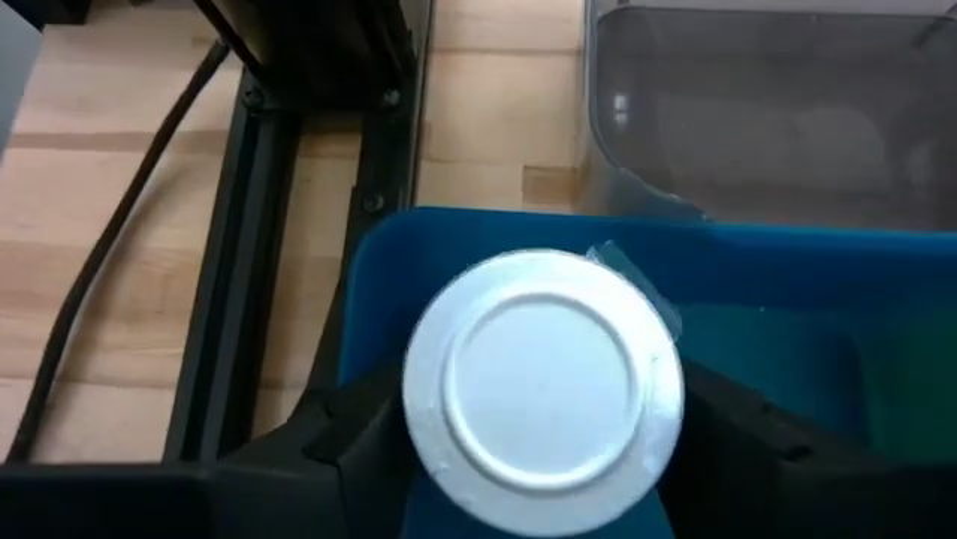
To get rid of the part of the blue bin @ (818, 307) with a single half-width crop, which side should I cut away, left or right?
right

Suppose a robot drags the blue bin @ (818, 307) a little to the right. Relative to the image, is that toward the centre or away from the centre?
away from the centre

